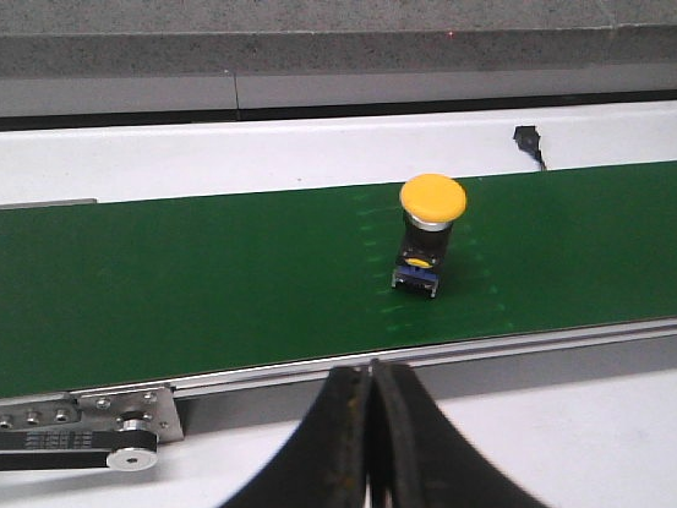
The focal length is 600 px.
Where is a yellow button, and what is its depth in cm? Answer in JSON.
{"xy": [432, 196], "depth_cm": 34.0}
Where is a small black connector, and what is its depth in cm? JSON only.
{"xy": [528, 140], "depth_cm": 60.0}
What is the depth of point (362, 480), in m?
0.082
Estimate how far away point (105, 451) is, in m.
0.334
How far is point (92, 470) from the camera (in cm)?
37.1
